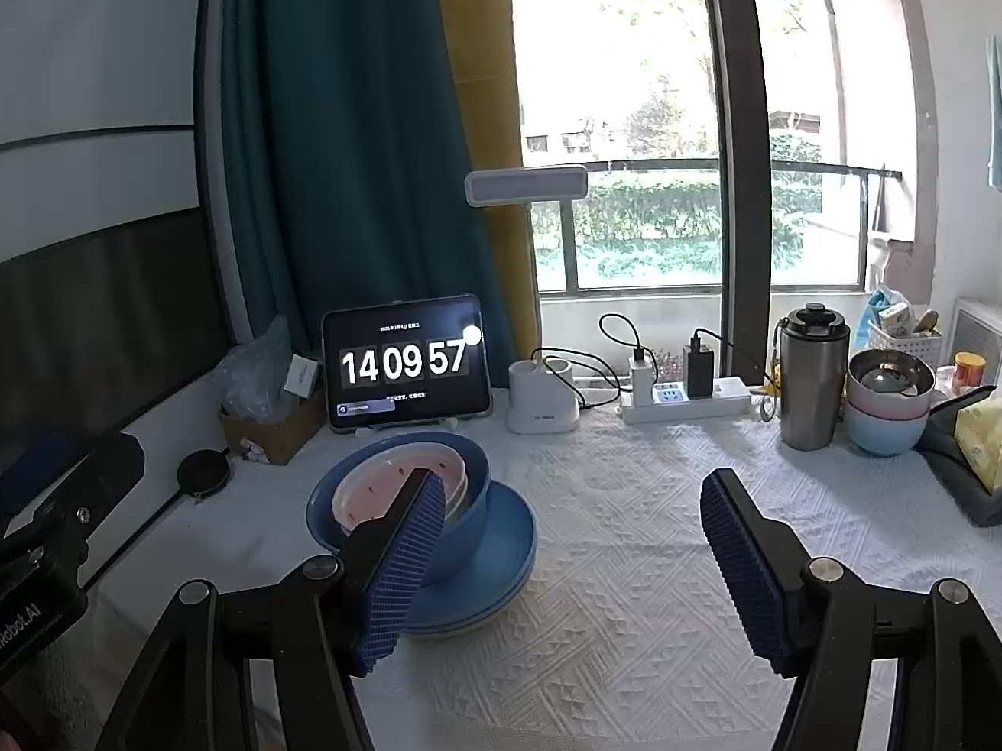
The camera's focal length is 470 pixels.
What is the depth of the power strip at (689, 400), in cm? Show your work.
Physical size ~ 18.7 cm
Edge pixels: (620, 406), (750, 395)
Apparent size = sqrt((750 - 620)**2 + (406 - 395)**2) = 130 px
Distance = focal length * physical size / apparent size = 470 * 18.7 / 130 = 67.6 cm
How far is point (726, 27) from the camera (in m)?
0.590
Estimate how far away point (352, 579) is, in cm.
7.3
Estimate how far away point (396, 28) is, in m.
0.520
